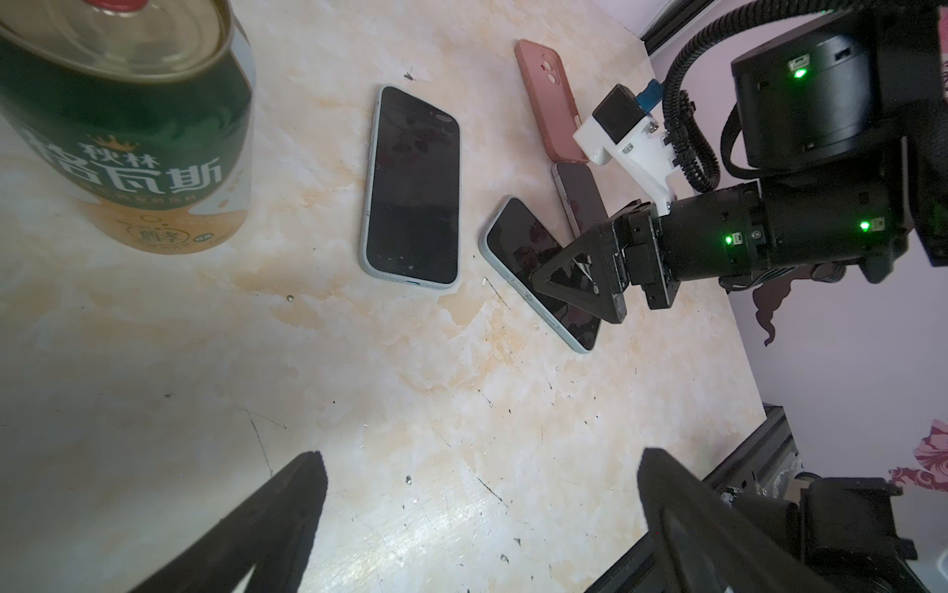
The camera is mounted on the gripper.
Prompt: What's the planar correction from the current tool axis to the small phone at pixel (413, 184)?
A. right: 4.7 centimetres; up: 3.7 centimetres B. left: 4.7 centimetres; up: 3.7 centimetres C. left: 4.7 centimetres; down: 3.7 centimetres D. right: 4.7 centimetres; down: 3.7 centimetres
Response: B

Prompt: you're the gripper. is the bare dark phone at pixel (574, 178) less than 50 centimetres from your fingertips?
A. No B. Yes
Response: B

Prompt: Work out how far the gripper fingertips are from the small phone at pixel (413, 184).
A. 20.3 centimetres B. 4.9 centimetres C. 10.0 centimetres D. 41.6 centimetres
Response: A

